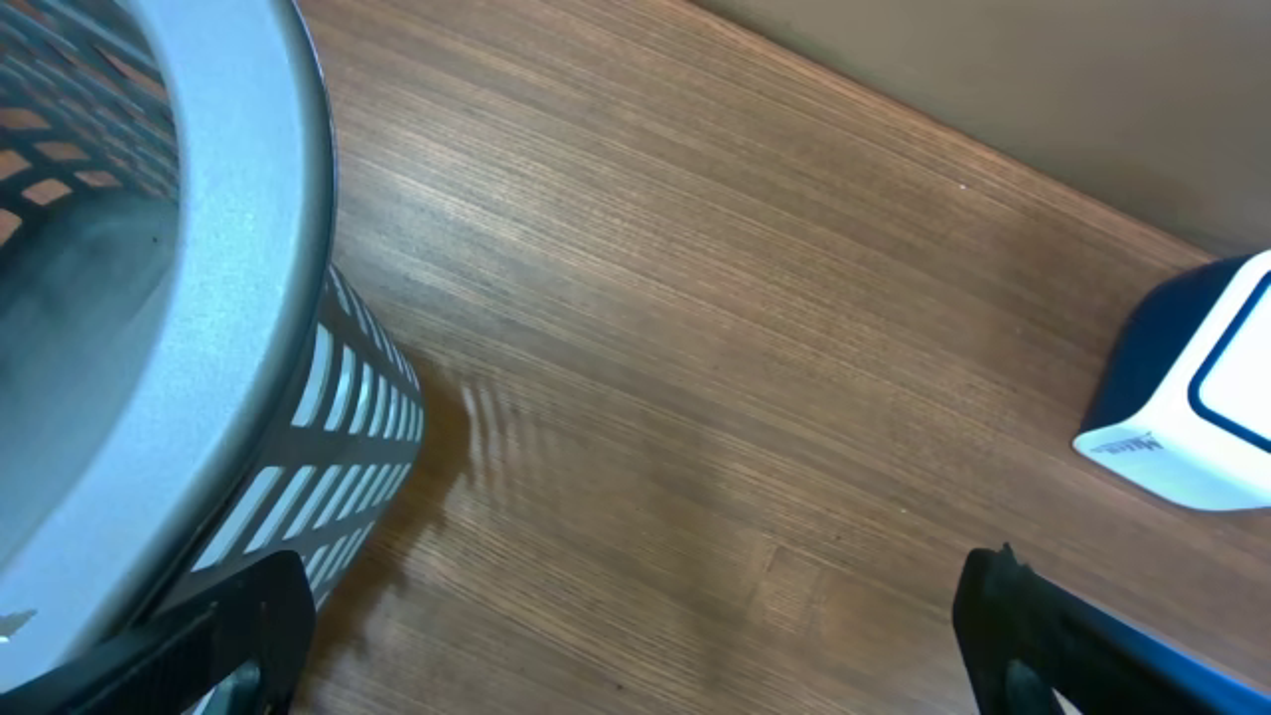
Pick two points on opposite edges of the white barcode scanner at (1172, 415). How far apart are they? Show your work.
Physical size ≈ 12.6 cm
Endpoints: (1172, 281), (1172, 501)
Size in pixels = 501 - 281 = 220 px
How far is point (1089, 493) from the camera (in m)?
0.37
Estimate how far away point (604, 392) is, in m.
0.37
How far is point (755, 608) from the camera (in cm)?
35.1
